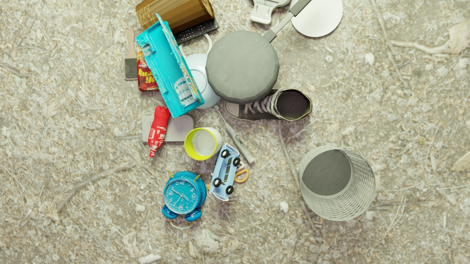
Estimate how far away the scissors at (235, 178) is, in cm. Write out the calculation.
Edge pixels: (206, 188), (244, 164)
Physical size across the view ≈ 12.2 cm
Size in the image = √((244 − 206)² + (188 − 164)²) = 45 px
Focal length ≈ 340 px
Depth = focal length × physical size ÷ size in the image = 340 × 12.2 ÷ 45 = 92.2 cm
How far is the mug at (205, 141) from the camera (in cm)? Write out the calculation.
Edge pixels: (184, 143), (222, 143)
Physical size across the view ≈ 10.1 cm
Size in the image = 222 − 184 = 38 px
Depth = focal length × physical size ÷ size in the image = 340 × 10.1 ÷ 38 = 90.4 cm
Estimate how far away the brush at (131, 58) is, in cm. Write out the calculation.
Edge pixels: (129, 30), (130, 80)
Physical size across the view ≈ 14.1 cm
Size in the image = √((130 − 129)² + (80 − 30)²) = 50 px
Depth = focal length × physical size ÷ size in the image = 340 × 14.1 ÷ 50 = 95.9 cm
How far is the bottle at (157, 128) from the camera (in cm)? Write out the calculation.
Edge pixels: (164, 106), (151, 157)
Physical size across the view ≈ 14.3 cm
Size in the image = √((164 − 151)² + (157 − 106)²) = 53 px
Depth = focal length × physical size ÷ size in the image = 340 × 14.3 ÷ 53 = 91.7 cm
